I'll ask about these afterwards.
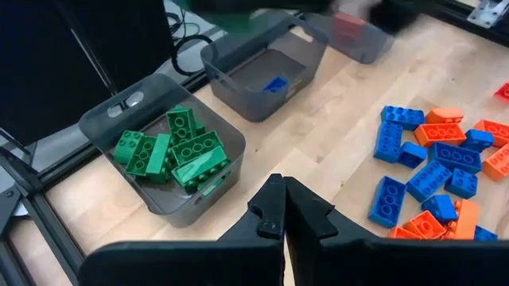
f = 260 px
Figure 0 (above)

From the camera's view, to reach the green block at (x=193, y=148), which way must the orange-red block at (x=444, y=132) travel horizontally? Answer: Left.
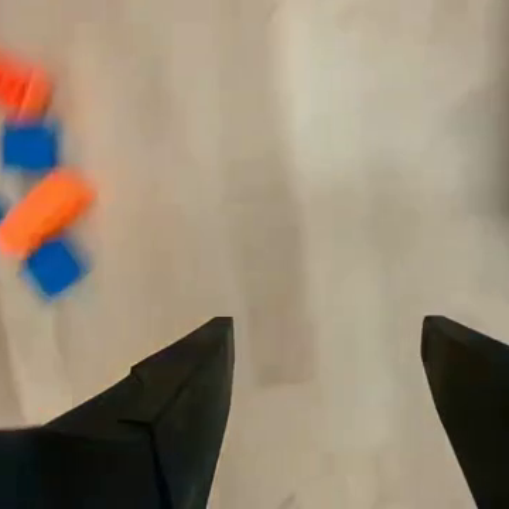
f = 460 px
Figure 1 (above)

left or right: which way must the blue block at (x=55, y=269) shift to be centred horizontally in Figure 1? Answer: Right.
